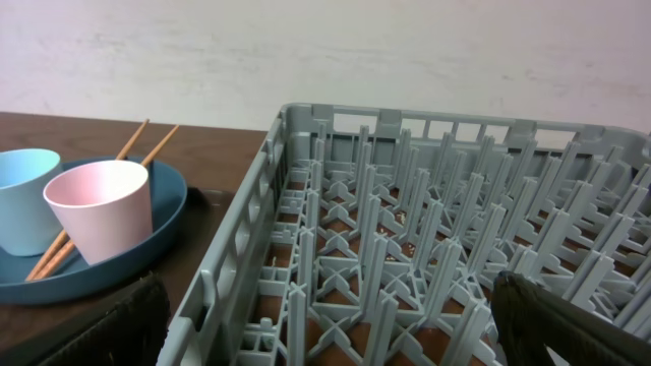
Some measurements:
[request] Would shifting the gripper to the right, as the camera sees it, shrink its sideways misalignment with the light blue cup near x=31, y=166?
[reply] no
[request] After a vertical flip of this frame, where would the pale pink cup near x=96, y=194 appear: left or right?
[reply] left
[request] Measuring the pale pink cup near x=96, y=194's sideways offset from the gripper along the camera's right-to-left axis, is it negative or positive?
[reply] positive
